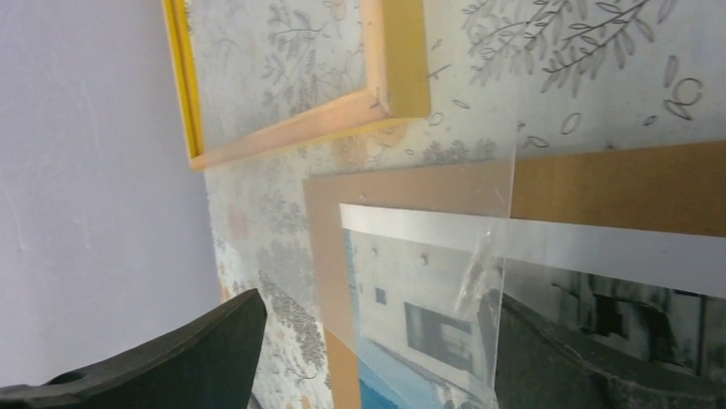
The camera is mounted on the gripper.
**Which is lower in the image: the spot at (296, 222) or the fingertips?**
the fingertips

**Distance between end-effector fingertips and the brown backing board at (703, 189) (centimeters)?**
9.7 cm

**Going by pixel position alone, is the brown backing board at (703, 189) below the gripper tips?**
no

